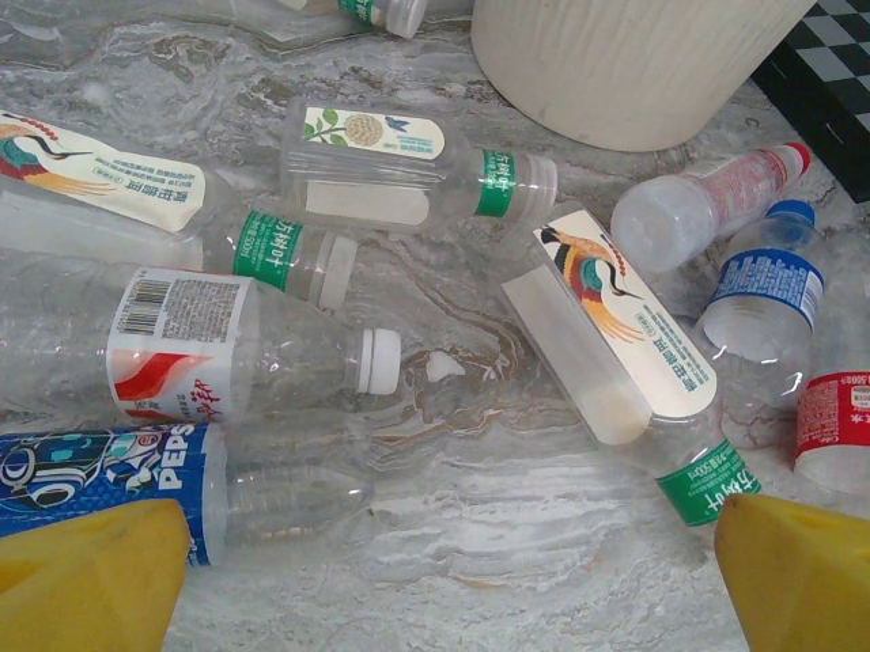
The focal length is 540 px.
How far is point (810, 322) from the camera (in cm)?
29.5
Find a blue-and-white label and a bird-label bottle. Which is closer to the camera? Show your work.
Blue-and-white label: pixel (778, 275), depth ≈ 30.3 cm
Bird-label bottle: pixel (623, 360), depth ≈ 25.2 cm
Depths: 25.2 < 30.3
Closer: bird-label bottle
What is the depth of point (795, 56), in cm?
45.4
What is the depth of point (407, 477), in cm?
27.0
